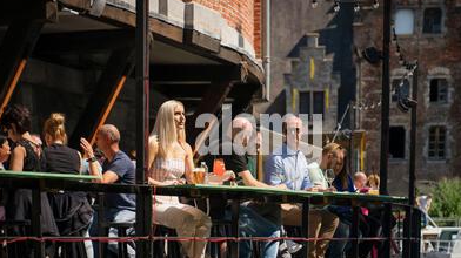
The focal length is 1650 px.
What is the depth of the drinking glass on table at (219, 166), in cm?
1258.0
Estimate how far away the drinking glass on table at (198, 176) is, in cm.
1174.5
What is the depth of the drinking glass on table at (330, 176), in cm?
1479.7
